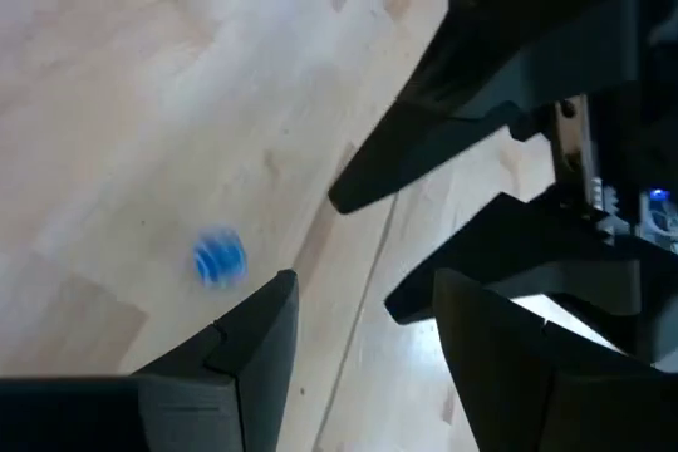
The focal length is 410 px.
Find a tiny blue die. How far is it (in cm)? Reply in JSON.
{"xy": [220, 258], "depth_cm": 16.8}
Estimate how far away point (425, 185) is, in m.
0.275
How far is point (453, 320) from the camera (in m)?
0.092
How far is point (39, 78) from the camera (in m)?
0.142
